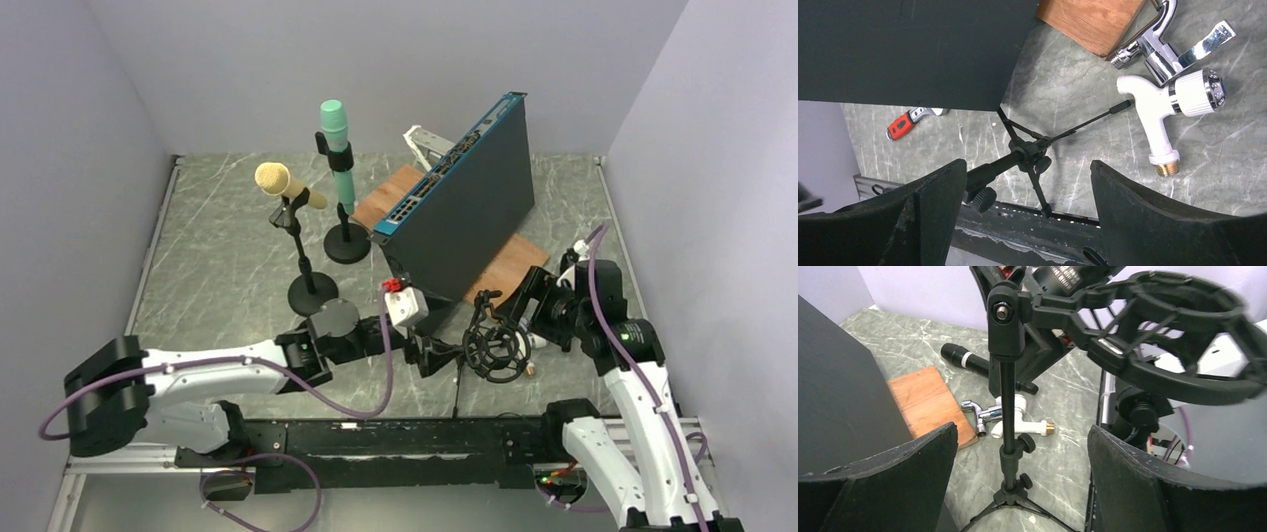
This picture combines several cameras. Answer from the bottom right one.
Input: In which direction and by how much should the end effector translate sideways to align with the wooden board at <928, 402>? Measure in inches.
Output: It's 7.6 inches to the left.
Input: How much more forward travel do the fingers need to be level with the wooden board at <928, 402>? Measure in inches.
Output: 7.9 inches along the approach axis.
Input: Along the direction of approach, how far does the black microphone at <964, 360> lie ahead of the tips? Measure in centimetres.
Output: 30.8 centimetres ahead.
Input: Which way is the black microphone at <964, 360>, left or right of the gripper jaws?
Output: Left, no doubt.
